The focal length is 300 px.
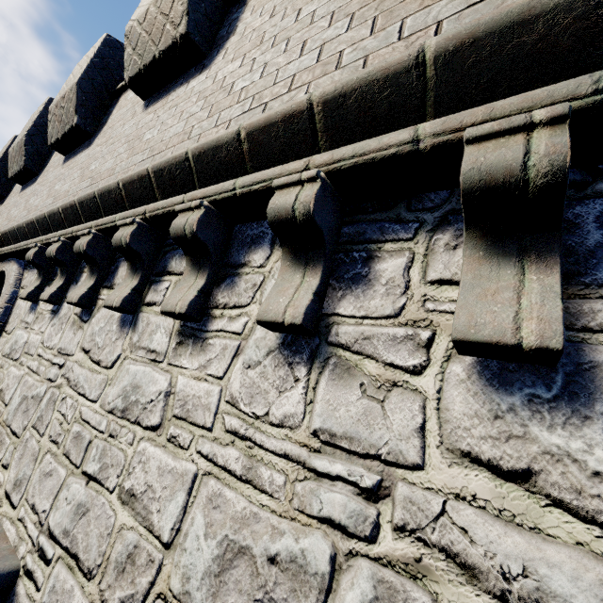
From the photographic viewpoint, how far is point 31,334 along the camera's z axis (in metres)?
4.14

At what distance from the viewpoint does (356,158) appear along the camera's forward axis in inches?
60.4

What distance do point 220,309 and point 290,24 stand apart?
91.9 inches

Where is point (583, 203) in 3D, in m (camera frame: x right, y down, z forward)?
(1.11, -0.39, 1.19)

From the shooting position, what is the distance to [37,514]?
8.00ft

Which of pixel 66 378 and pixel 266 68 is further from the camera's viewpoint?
pixel 66 378

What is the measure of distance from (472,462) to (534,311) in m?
0.57

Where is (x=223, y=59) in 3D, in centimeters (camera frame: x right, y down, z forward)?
(-76, -236, 294)

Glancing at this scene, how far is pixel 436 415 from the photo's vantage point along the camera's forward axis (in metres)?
1.19

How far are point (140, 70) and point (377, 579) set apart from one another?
5060mm

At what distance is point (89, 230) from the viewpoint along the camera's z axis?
3350 millimetres

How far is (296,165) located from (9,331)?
5624 mm

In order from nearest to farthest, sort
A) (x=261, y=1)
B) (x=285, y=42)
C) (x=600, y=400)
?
(x=600, y=400) → (x=285, y=42) → (x=261, y=1)

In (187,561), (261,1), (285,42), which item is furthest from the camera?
(261,1)

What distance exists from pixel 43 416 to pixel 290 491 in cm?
303

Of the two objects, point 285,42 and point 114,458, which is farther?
point 285,42

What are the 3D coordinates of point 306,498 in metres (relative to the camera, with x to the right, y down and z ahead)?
(0.02, 0.88, 1.34)

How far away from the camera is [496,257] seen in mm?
1197

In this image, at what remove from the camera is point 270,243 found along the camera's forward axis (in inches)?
83.5

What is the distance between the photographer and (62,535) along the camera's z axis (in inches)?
85.2

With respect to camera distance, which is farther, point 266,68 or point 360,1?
point 266,68

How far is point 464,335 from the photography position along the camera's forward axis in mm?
1089

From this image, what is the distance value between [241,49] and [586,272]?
10.5 ft
